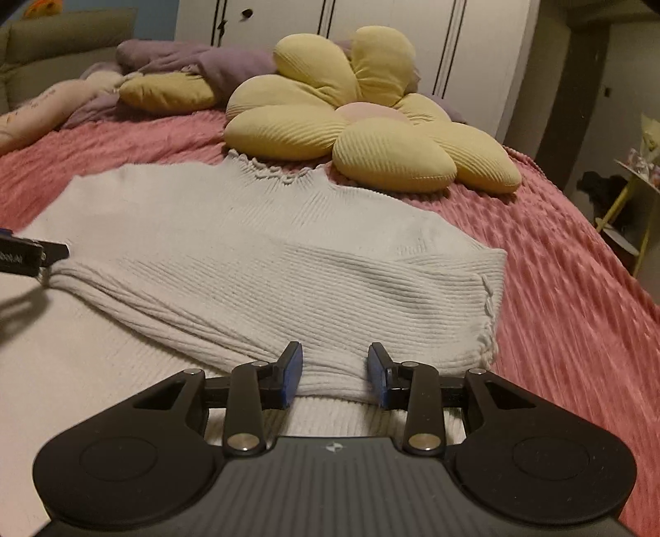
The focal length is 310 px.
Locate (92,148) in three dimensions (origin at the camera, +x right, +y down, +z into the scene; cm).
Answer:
(-43.7, -23.5, 38.9)

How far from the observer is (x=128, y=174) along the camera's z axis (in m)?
0.279

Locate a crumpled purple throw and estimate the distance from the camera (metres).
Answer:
[198, 62], 0.602 metres

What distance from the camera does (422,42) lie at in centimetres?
144.7

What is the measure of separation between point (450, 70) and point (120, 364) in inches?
83.21

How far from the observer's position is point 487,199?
36.5 cm

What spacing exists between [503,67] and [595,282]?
194.2 cm

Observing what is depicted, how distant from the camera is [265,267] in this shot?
193mm

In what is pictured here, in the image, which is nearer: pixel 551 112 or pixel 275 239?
pixel 275 239

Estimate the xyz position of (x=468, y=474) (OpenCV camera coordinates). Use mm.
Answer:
(24, 36, 44)

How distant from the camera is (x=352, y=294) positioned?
182 mm

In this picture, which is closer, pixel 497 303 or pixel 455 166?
pixel 497 303

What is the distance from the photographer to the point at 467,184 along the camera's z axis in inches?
15.03

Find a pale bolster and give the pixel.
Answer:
(45,103)

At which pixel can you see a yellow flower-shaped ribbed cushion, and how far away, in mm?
[371, 123], 360 mm

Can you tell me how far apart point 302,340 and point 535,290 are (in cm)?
20.2

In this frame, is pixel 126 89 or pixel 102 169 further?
pixel 126 89

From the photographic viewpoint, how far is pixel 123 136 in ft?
1.457

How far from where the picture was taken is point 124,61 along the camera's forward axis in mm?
691

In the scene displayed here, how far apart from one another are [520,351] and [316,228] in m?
0.176

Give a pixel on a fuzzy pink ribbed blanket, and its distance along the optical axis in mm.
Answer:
(556, 256), 274 mm
